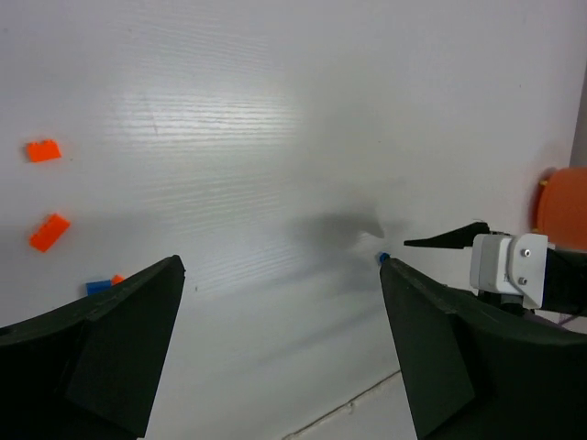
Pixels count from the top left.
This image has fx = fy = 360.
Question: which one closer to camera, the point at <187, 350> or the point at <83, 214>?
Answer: The point at <83, 214>.

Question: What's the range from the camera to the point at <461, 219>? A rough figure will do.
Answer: 52 cm.

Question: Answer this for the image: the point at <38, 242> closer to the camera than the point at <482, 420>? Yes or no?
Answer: No.

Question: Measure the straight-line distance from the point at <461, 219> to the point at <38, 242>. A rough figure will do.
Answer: 50 cm.

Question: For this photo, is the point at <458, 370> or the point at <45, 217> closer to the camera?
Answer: The point at <458, 370>.

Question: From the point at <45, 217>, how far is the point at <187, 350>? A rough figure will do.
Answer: 15 cm.

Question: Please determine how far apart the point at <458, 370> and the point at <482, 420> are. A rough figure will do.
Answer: 1 cm.

